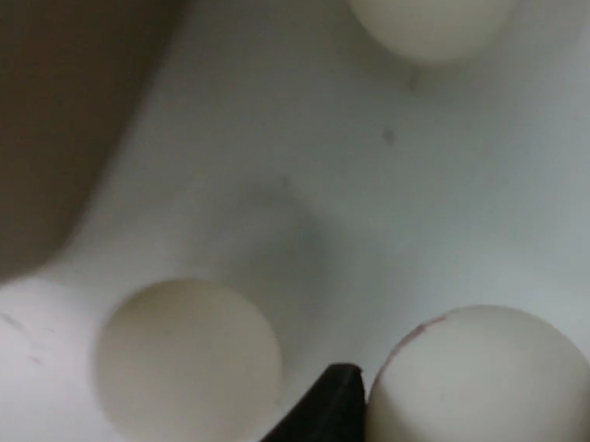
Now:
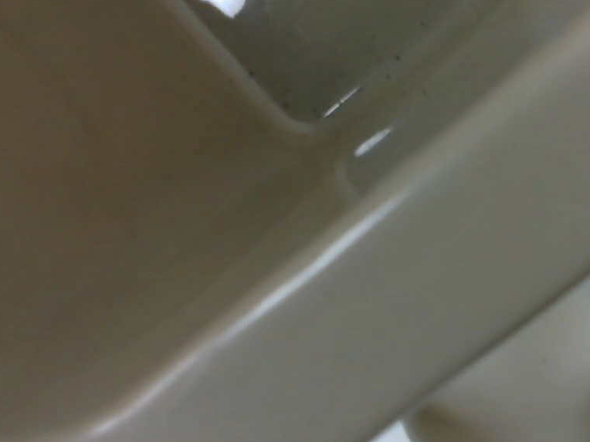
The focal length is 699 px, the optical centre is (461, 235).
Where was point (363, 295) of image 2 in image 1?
out of view
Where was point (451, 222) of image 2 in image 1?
out of view
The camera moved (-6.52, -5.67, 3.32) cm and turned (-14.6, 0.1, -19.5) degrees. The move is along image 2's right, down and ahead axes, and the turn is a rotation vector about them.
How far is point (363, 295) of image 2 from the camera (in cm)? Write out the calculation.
Match in image 1: out of view, so can't triangulate
Estimated depth ≈ 5.0 cm
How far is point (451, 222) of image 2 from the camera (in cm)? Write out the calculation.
Match in image 1: out of view, so can't triangulate
Estimated depth ≈ 4.8 cm
